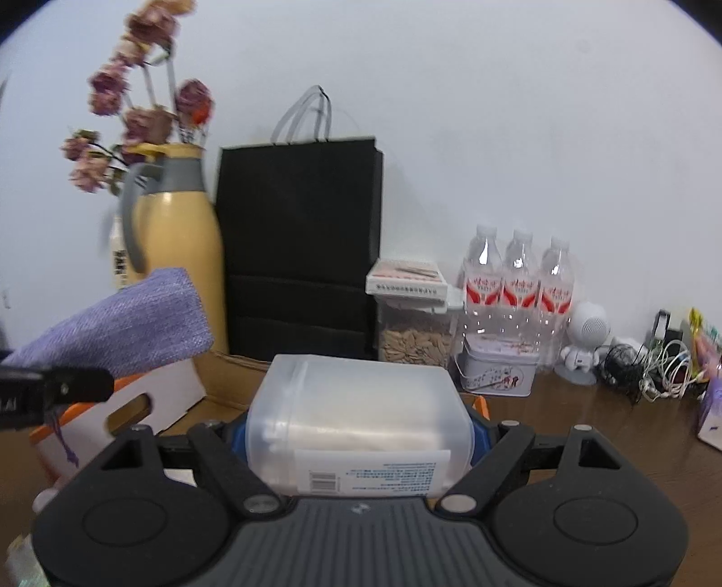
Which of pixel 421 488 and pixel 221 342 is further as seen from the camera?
pixel 221 342

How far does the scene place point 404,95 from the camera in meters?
0.456

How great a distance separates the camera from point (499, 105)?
1.418 ft

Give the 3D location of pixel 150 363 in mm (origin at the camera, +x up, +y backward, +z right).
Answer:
(-22, -169, -125)

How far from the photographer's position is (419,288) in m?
0.393

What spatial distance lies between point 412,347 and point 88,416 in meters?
0.385

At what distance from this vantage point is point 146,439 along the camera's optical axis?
0.075 m

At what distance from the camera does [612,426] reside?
34.8cm

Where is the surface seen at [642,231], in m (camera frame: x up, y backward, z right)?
(0.175, -0.439, 0.519)

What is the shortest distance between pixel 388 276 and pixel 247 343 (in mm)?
250

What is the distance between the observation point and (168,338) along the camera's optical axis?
17.6 centimetres

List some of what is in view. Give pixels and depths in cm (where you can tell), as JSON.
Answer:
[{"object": "purple pouch", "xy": [122, 325], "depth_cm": 15.1}, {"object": "translucent plastic container", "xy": [357, 425]}]

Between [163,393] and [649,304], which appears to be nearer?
[163,393]

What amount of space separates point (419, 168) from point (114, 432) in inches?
21.36

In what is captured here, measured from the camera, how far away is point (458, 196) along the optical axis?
1.627 ft

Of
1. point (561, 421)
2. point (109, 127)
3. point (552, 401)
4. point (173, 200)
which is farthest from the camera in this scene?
point (109, 127)

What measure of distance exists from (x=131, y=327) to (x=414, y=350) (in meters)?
0.349

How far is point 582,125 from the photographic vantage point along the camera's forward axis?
40.9 cm
